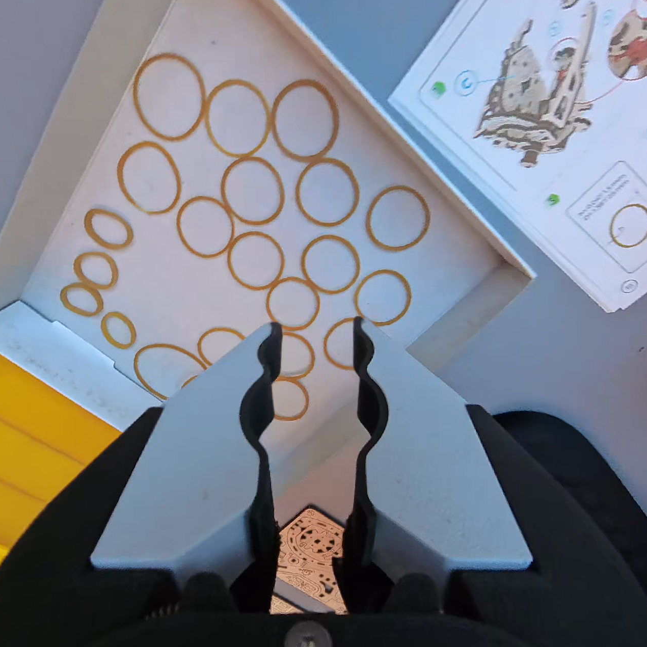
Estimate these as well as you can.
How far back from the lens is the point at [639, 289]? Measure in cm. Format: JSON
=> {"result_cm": 19.1}
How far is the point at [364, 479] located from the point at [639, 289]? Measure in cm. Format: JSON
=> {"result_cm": 18.4}
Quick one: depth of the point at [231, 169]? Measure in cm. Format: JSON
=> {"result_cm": 18.5}
